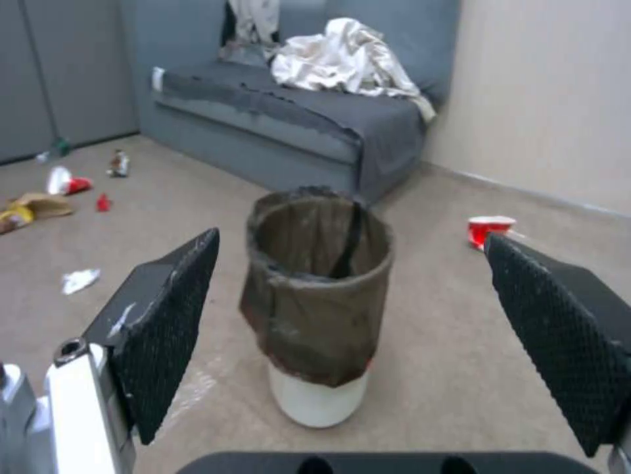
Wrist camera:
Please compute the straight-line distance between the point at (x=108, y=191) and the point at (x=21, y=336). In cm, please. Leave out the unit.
66.2
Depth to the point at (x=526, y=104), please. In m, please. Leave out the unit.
1.365
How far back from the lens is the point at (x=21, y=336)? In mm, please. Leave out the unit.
676
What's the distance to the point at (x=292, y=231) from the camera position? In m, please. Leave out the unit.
0.635
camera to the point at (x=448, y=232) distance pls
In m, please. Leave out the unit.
1.127
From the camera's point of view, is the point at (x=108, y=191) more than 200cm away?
No
